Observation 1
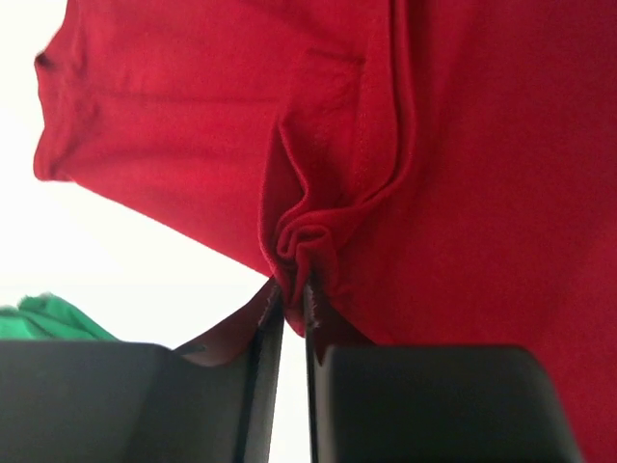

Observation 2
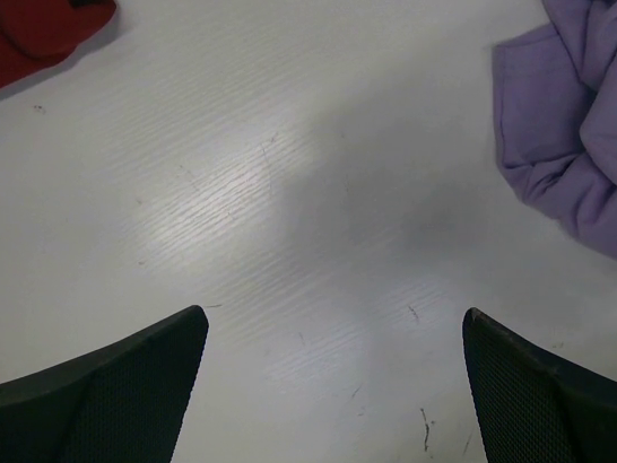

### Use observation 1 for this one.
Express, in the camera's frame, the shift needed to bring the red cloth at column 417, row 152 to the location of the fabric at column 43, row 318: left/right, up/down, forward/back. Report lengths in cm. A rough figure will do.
26 cm to the left / 10 cm down / 16 cm forward

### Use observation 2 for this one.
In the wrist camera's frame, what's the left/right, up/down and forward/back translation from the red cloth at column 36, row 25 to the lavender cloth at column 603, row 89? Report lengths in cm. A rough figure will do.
33 cm to the right / 2 cm down / 5 cm forward

